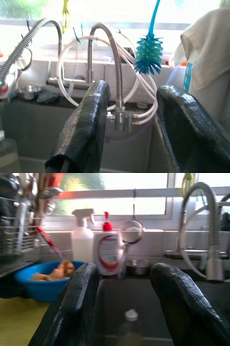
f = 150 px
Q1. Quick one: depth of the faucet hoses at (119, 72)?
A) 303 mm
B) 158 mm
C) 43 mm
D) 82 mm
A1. A) 303 mm

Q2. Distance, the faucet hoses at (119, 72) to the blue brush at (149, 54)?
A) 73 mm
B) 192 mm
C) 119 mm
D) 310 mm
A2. A) 73 mm

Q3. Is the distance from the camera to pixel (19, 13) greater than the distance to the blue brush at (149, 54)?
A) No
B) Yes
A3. B) Yes

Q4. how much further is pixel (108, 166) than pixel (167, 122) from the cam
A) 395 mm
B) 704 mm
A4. A) 395 mm

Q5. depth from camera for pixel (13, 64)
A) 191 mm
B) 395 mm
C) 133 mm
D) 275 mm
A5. D) 275 mm

